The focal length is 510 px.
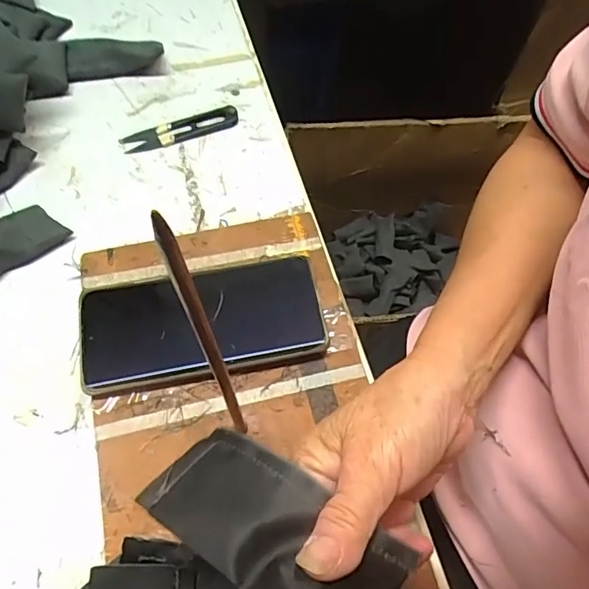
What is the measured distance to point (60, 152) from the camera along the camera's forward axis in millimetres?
427

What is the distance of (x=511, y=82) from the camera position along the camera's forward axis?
84.5cm

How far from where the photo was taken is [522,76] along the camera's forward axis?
845 mm

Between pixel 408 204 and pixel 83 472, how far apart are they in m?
0.822

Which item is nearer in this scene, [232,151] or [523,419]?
[523,419]

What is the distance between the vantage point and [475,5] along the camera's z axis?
74.3cm

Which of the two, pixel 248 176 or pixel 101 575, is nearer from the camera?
pixel 101 575

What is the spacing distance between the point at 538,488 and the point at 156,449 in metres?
0.220

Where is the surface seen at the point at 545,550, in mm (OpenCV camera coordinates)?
(137, 139, 276)

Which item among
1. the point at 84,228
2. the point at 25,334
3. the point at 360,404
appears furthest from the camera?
the point at 84,228

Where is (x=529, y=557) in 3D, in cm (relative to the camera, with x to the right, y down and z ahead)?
(13.3, 14.9, 28.7)

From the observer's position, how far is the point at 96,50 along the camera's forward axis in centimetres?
46.2

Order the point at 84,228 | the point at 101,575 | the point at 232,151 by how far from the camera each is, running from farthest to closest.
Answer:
1. the point at 232,151
2. the point at 84,228
3. the point at 101,575

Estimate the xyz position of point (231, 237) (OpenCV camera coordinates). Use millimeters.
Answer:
(-48, -43, 386)

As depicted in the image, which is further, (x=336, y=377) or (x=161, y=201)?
(x=161, y=201)

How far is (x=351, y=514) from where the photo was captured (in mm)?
207

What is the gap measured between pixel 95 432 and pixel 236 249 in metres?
0.159

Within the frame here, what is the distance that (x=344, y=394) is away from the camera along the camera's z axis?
33.3 centimetres

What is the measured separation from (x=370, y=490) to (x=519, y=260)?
15.3cm

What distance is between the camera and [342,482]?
217 millimetres

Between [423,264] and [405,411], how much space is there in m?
0.829

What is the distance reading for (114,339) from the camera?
13.12 inches

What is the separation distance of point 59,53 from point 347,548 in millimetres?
464
